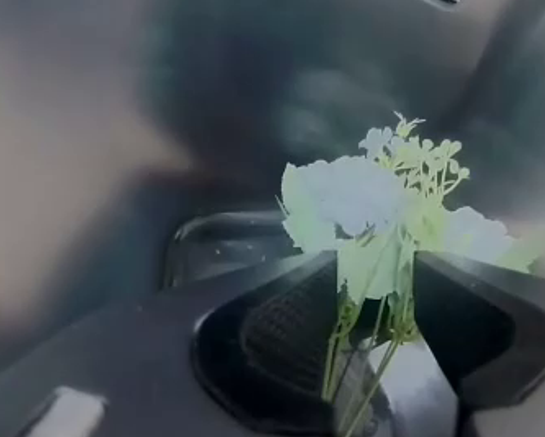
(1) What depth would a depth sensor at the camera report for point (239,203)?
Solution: 8.1 inches
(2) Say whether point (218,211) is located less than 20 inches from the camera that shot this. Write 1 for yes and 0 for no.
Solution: 1
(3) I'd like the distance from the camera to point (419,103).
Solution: 5.0 inches
